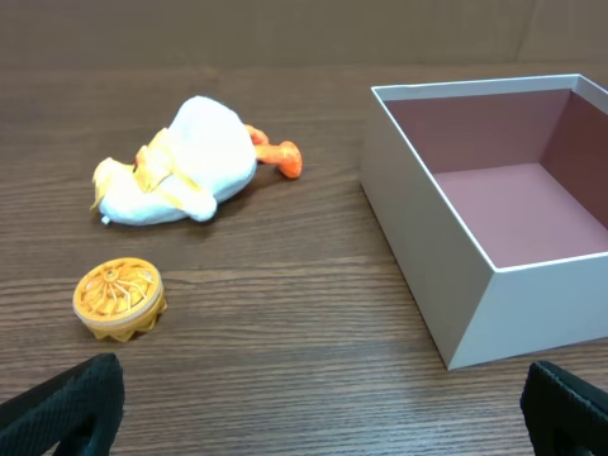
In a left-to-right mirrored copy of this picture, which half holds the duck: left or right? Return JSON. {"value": "right"}
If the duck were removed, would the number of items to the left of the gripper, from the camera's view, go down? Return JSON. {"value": "yes"}
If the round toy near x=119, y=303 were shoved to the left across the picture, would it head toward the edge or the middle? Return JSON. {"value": "the edge"}
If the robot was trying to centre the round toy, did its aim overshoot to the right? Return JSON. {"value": "yes"}
